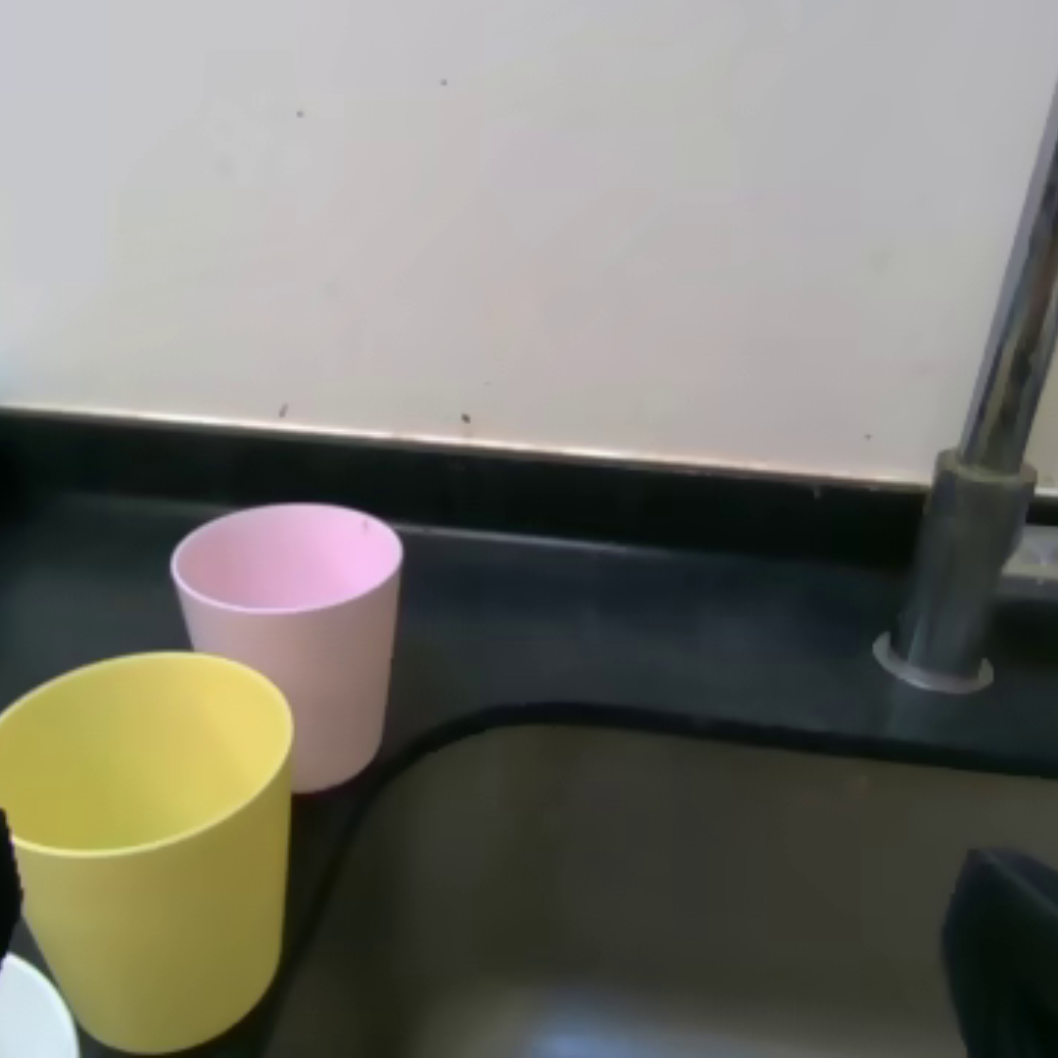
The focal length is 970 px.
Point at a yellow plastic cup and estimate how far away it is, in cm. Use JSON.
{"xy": [127, 765], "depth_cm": 26.9}
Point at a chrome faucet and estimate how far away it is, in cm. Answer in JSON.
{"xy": [991, 556], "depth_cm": 36.9}
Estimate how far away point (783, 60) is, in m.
0.407
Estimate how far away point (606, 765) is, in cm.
37.5
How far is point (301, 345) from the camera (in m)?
0.499
